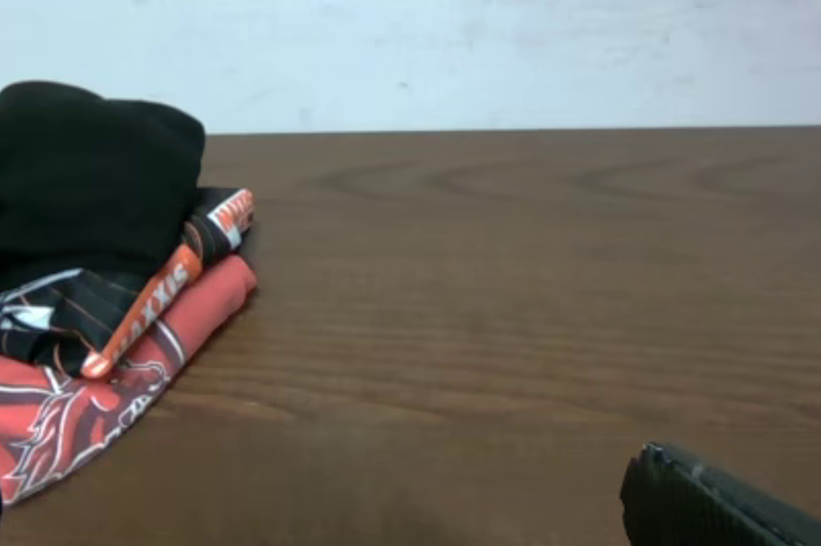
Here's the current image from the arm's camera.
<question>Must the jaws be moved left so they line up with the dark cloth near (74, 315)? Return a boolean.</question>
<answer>True</answer>
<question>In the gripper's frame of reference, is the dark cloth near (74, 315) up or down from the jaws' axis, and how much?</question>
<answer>0.084 m down</answer>
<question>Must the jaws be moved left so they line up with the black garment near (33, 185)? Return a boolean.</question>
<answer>True</answer>
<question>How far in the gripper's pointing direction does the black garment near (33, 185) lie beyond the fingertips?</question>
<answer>About 0.227 m</answer>
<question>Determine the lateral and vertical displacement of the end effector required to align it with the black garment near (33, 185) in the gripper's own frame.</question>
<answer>0.134 m to the left, 0.041 m down</answer>
